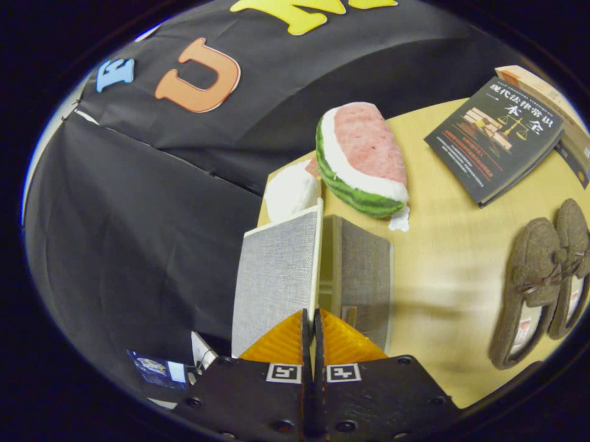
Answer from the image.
Tell me the distance from the camera to the plush watermelon slice near <362, 161>. Give it in inches. Digits only. Answer: 11.1
Tell me how far into the scene the yellow table near <448, 270> sits, measured from the camera. Give it in inches. Digits only. Answer: 8.8
Depth estimate for the surface at <394, 145>, please. Give it in inches. Digits only. Answer: 11.9
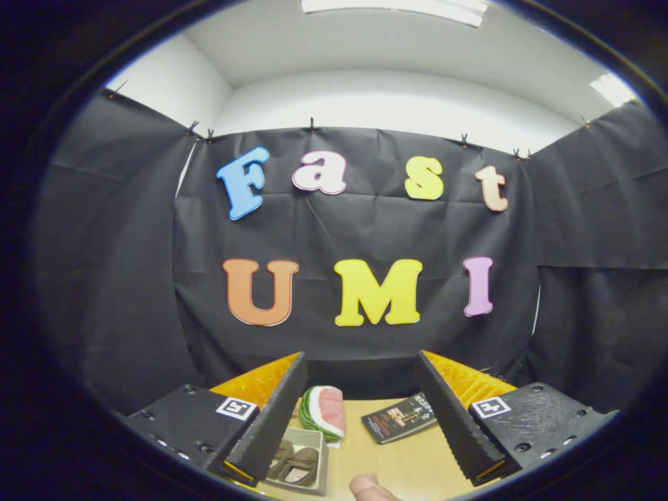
Tell me the distance from the camera to the watermelon-slice cushion near <326, 412>. Give it in inches. Digits only. Answer: 20.5
Tell me how far into the scene the surface at <351, 204> sits, measured from the camera. Give it in inches. Digits only. Answer: 36.9
Depth estimate for the surface at <442, 203>, please. Give it in inches. Digits only. Answer: 37.2
